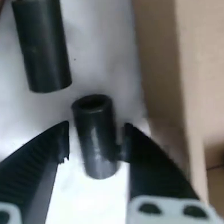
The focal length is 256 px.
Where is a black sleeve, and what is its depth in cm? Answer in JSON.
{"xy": [93, 124], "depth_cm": 11.2}
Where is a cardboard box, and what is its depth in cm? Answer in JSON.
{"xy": [180, 39], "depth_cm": 7.9}
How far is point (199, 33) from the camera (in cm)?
11.7
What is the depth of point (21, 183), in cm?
8.8
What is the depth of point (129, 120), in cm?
12.6
